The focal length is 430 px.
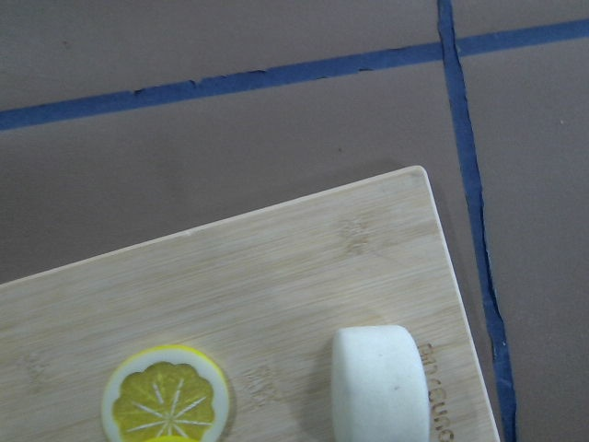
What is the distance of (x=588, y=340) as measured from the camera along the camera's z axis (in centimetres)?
23.0

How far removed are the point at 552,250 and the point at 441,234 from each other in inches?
2.73

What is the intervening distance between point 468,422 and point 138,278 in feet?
0.578

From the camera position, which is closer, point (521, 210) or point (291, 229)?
point (291, 229)

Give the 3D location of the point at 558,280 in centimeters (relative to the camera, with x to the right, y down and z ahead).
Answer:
(14.1, 3.1, 22.9)

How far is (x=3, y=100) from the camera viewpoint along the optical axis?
0.215 metres

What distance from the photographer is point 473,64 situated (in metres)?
0.228

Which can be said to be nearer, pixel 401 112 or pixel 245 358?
pixel 245 358

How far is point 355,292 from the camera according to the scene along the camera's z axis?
20.8 cm

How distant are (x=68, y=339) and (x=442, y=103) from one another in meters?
0.221

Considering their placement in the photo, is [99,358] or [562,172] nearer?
[99,358]

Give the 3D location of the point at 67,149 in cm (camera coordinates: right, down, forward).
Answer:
(-11.5, -3.7, 21.6)

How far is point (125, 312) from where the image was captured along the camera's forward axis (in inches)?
8.00

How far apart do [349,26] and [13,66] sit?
173 millimetres

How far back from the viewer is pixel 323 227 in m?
0.208

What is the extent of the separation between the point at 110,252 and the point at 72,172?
4.7 centimetres

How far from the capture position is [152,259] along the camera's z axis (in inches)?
8.03

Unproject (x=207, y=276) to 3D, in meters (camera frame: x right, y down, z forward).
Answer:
(-0.042, 0.025, 0.205)

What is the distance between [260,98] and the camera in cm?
22.2

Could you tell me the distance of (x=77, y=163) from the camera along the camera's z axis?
0.217 metres

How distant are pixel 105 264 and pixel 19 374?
2.57 inches
